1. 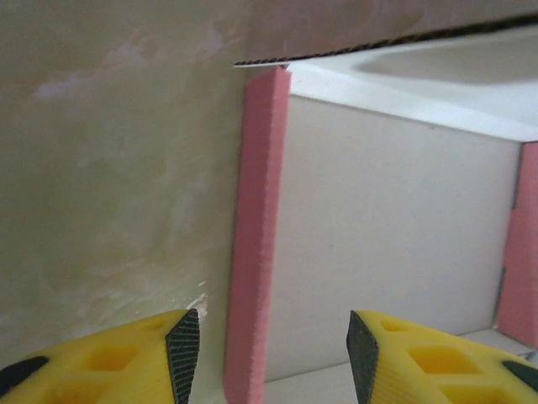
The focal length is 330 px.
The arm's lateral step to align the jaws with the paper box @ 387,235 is 5.9 cm to the right.
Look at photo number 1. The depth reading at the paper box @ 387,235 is 17.1 cm.
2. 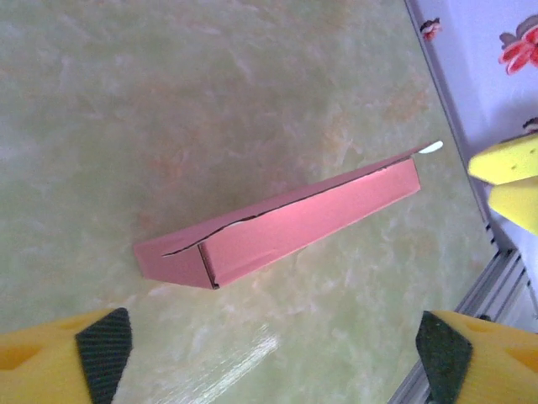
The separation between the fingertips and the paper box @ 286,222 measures 9.1 cm.
